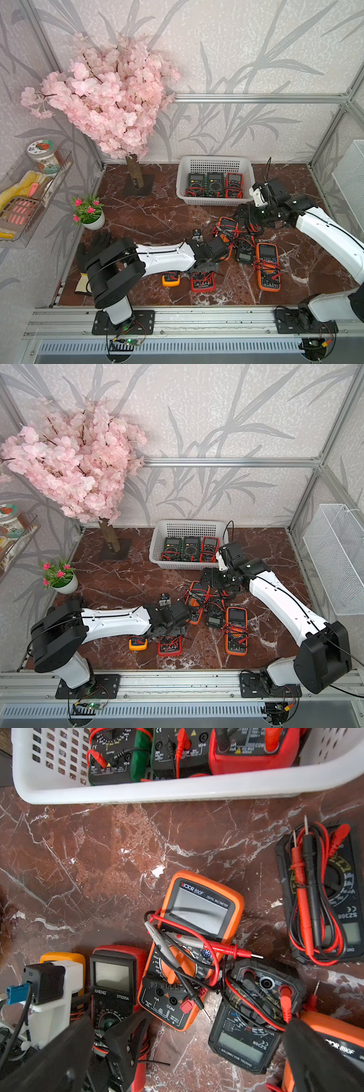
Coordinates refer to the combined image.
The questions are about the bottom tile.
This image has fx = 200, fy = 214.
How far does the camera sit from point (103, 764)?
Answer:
about 261 mm
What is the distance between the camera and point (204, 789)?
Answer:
about 145 mm
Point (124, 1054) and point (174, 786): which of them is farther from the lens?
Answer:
point (124, 1054)
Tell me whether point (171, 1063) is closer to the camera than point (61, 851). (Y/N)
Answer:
Y
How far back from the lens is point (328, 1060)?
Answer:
about 68 mm
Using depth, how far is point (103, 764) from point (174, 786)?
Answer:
about 165 mm
